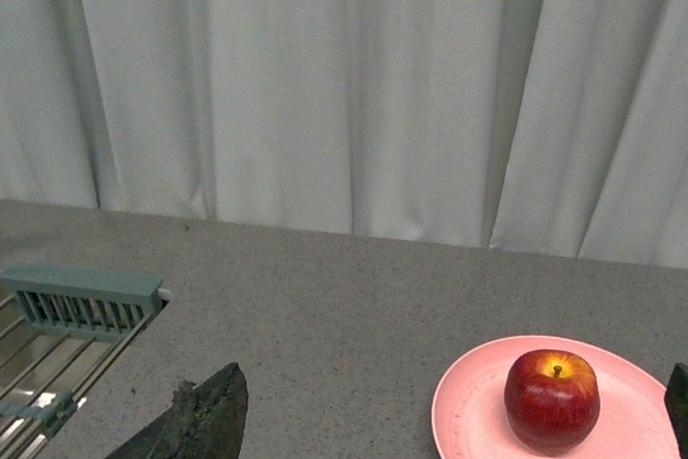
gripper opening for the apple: 7 cm
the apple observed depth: 40 cm
